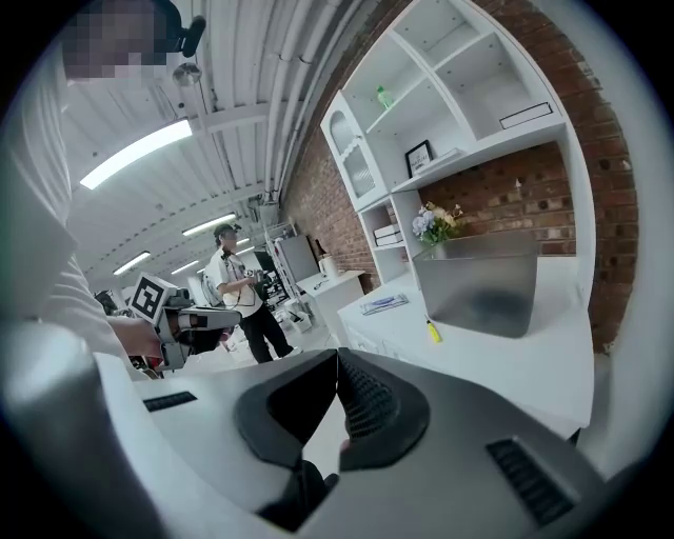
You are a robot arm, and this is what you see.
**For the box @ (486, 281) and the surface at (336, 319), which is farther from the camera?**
the surface at (336, 319)

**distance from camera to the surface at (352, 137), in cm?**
70.4 cm

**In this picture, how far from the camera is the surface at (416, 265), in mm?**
477 mm

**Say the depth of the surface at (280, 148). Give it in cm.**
172.1 cm

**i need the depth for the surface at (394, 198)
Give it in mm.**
696 mm

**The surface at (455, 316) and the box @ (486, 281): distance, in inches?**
6.3 in

